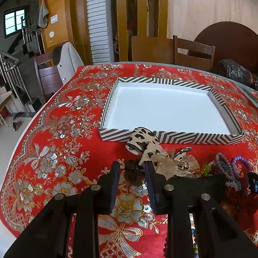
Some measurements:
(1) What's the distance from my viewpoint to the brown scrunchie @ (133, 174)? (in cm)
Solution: 18.9
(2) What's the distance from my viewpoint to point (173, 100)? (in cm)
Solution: 33.2
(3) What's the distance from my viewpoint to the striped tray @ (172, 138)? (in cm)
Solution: 21.6
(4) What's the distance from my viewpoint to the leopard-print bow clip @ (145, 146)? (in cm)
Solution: 14.2
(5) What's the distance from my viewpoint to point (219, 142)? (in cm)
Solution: 21.5
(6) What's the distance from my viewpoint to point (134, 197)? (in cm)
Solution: 16.8
